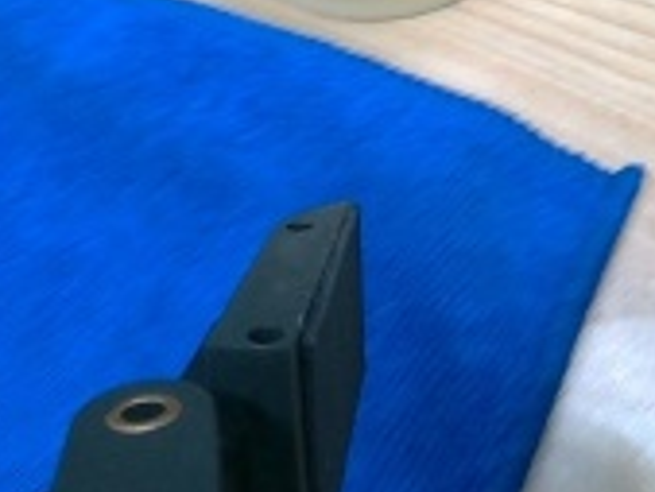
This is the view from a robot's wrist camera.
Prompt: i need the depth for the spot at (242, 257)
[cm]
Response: 15.3

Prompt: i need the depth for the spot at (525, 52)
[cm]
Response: 16.5

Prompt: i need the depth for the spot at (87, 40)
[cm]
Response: 18.6

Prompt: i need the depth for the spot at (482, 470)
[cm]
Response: 12.5

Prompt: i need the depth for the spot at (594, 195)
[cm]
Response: 14.5

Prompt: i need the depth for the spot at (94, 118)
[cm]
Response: 17.5

